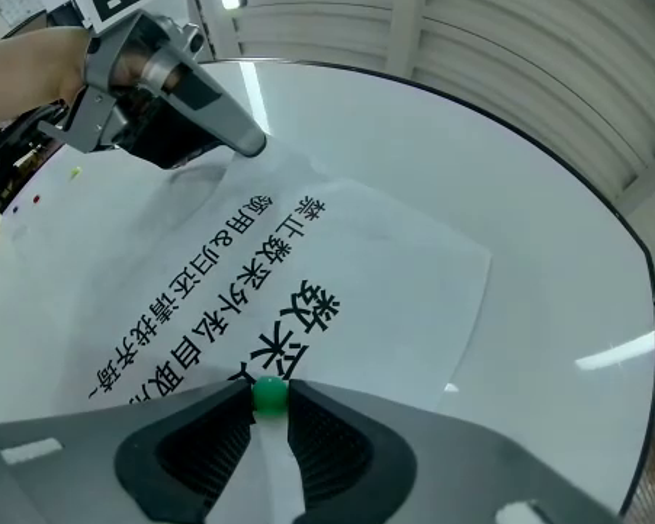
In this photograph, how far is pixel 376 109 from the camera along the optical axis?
23.7cm

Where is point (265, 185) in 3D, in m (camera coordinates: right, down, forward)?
(-0.045, -0.059, 0.157)

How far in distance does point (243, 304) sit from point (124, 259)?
12.0cm

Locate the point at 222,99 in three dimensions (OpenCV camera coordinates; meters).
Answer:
(-0.065, -0.115, 0.121)

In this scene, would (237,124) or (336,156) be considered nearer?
(237,124)

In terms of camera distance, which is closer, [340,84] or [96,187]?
[96,187]

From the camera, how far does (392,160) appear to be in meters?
0.187

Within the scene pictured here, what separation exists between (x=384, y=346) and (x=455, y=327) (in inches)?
1.72

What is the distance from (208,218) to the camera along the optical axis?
0.145 m

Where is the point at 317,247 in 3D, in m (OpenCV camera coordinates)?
(-0.006, -0.009, 0.137)

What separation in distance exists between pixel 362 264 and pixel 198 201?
5.47 inches

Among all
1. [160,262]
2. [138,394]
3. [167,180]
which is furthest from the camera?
[167,180]

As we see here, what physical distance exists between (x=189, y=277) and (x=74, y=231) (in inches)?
7.85

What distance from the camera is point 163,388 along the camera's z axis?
0.089 m

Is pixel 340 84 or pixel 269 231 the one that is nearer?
pixel 269 231

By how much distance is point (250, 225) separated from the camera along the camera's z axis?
0.141m

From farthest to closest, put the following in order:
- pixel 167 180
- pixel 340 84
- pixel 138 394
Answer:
pixel 340 84, pixel 167 180, pixel 138 394

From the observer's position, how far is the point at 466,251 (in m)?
0.145

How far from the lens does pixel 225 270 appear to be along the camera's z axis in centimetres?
12.5

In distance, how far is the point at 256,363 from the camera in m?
0.102

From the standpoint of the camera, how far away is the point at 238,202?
151 millimetres

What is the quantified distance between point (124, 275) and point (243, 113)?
0.505 ft
